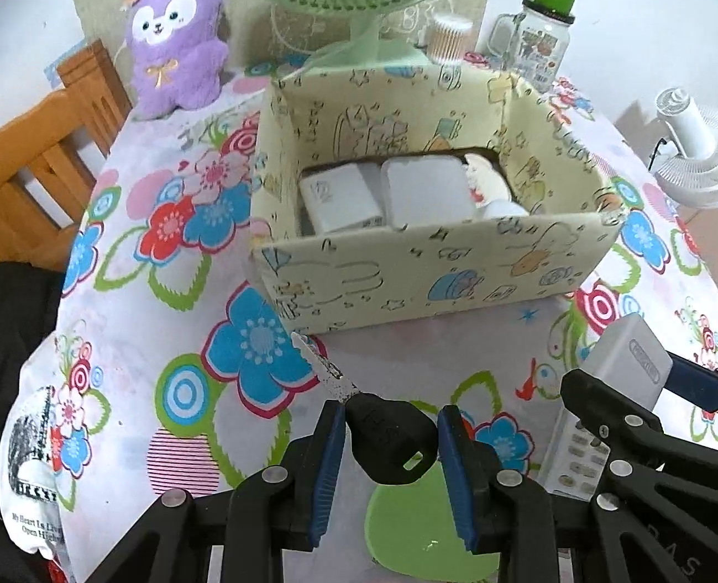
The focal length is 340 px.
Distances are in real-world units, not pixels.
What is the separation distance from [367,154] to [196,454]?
0.839 feet

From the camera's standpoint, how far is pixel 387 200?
21.6 cm

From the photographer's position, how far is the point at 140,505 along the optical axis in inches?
6.39

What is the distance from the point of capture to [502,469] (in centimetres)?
7.1

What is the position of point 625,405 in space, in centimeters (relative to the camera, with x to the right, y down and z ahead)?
(9.4, 3.9, 8.8)

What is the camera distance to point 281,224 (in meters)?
0.161

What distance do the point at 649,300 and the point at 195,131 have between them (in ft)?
1.660

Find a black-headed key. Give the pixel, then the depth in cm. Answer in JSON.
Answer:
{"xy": [390, 444], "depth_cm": 10.9}

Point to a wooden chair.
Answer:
[25,159]

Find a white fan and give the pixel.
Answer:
(700, 148)

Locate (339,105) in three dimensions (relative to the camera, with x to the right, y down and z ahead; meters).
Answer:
(-0.016, -0.135, 0.219)

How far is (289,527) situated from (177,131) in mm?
426

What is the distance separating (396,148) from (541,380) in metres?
0.210

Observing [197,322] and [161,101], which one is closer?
[197,322]

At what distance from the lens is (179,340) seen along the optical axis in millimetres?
217

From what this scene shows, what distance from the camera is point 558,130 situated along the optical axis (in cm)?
18.5

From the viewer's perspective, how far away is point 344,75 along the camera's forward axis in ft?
0.667

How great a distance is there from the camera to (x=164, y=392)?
20.0cm

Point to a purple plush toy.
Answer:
(174, 38)

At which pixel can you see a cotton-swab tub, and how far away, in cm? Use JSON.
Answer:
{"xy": [449, 38], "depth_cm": 36.1}

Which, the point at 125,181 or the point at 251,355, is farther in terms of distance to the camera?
the point at 125,181

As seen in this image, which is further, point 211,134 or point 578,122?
point 578,122

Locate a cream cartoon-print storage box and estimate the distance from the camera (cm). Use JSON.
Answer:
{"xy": [429, 269], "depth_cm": 15.6}
